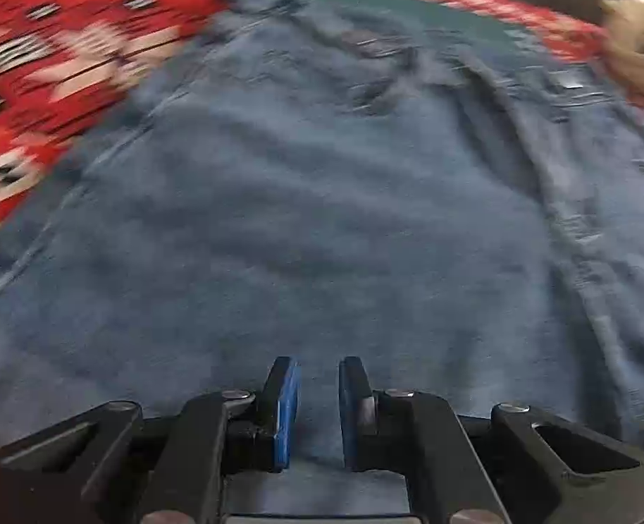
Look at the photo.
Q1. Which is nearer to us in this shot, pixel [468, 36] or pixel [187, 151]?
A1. Pixel [187, 151]

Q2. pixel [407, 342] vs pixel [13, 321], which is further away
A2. Pixel [407, 342]

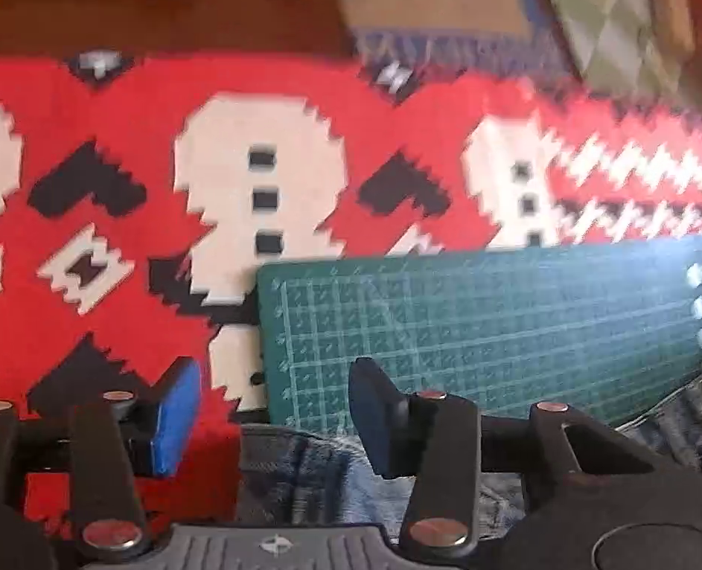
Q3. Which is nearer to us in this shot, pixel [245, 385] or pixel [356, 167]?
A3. Pixel [245, 385]

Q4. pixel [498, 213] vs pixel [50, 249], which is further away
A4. Pixel [498, 213]

